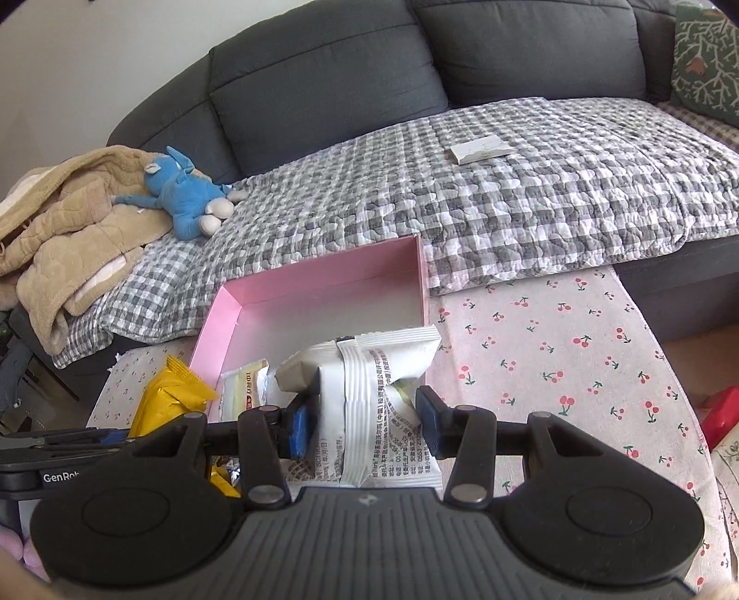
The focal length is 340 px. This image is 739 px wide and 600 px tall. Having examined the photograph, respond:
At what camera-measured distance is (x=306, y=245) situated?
1.387 feet

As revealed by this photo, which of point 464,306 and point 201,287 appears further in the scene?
point 201,287

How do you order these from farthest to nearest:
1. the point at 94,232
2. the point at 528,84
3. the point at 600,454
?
the point at 94,232
the point at 528,84
the point at 600,454

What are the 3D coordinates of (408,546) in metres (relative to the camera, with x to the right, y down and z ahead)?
(0.006, 0.036, 0.043)

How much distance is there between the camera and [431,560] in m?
0.040

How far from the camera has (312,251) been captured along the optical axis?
41.4cm

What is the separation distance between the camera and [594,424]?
209 mm

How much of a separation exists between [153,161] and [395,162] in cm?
63.7

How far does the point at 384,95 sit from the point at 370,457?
791mm

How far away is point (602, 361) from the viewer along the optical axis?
0.790 ft

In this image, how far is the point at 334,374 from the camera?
119 mm

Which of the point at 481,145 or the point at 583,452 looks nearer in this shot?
the point at 583,452

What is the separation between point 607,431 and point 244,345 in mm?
380

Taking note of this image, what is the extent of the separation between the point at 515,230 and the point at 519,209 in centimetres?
2.6

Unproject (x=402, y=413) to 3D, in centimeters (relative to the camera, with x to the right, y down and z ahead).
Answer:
(1.3, 3.6, 11.9)

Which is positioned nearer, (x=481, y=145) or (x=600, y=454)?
(x=600, y=454)

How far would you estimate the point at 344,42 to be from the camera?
63.7 centimetres

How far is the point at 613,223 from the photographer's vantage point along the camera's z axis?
295 millimetres

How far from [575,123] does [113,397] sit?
91.9cm

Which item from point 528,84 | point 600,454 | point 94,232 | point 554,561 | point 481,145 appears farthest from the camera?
point 94,232

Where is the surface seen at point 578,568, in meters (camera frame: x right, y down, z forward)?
(0.031, 0.037, 0.032)

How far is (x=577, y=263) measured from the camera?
0.309 metres

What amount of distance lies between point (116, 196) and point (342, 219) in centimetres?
81.9
